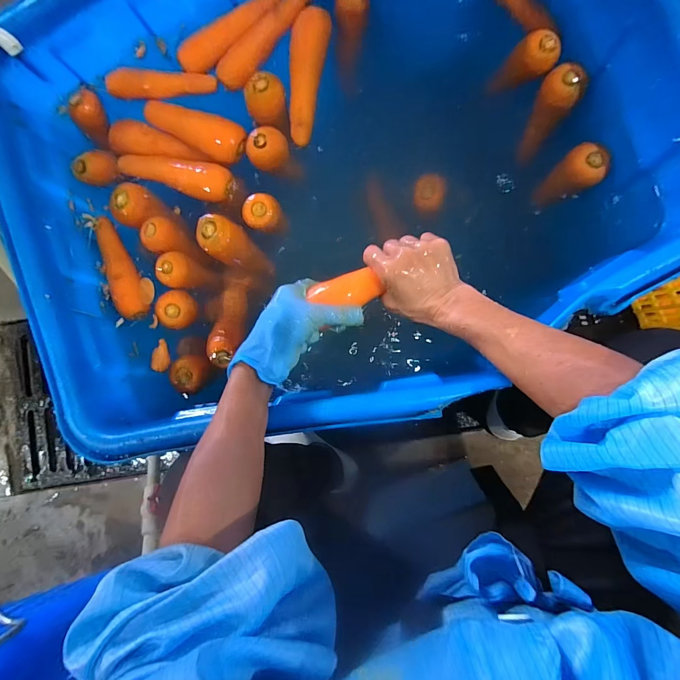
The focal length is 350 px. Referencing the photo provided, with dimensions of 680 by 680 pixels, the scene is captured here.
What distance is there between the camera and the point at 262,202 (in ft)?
1.430

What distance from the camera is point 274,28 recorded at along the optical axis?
0.450 meters

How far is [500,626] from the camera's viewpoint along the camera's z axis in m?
0.226

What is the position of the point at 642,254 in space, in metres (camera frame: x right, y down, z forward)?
(0.282, -0.080, 0.327)

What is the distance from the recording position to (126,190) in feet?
1.507

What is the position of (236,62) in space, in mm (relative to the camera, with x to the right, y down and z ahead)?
(-133, -357, 452)

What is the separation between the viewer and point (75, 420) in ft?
1.203

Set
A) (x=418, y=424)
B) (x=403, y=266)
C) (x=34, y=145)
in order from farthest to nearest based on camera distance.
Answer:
(x=418, y=424) > (x=34, y=145) > (x=403, y=266)

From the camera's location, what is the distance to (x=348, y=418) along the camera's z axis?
1.168 feet

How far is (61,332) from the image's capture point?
1.261 ft

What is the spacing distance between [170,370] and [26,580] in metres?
0.804

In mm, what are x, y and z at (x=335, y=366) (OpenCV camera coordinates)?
(-5, 32, 420)

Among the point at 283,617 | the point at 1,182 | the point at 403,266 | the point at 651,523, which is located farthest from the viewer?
the point at 1,182

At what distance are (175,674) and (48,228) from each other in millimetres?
472

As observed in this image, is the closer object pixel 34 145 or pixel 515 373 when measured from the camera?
pixel 515 373

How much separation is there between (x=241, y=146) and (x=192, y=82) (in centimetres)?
11.1

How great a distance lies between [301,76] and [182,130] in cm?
16.8

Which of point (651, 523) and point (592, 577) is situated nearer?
point (651, 523)

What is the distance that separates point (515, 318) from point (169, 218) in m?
0.431

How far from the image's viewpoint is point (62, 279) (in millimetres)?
410

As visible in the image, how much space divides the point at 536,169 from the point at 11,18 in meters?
0.648

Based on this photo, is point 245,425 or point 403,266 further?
point 403,266

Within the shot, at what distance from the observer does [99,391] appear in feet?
1.304
